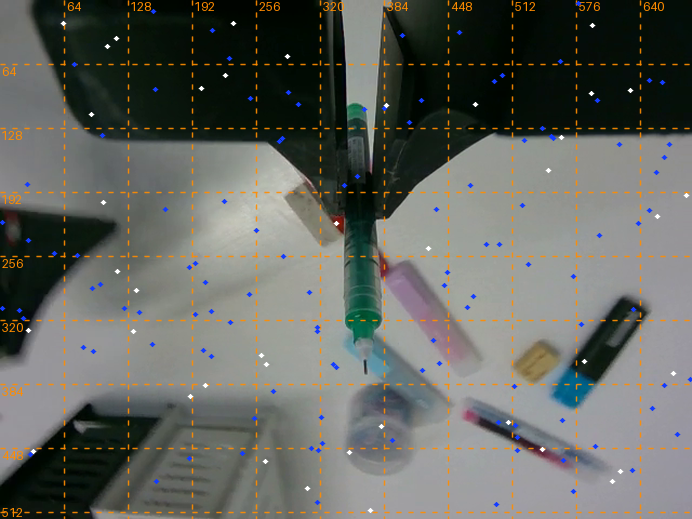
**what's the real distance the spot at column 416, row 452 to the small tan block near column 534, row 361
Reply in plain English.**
Estimated: 15.2 centimetres.

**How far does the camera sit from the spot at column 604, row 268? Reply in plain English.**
I'd estimate 33.3 centimetres.

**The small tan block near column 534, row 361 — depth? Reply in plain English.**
About 35.7 centimetres.

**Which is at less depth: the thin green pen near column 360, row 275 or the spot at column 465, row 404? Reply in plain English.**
Pretty sure it's the thin green pen near column 360, row 275.

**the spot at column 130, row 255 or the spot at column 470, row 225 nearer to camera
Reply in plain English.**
That would be the spot at column 470, row 225.

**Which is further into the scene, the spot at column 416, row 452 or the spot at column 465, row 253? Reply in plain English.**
The spot at column 416, row 452, I'd say.

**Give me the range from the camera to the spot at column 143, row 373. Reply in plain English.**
Estimated at 43.3 centimetres.

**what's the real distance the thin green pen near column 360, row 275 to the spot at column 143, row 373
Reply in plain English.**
Just about 39.9 centimetres.

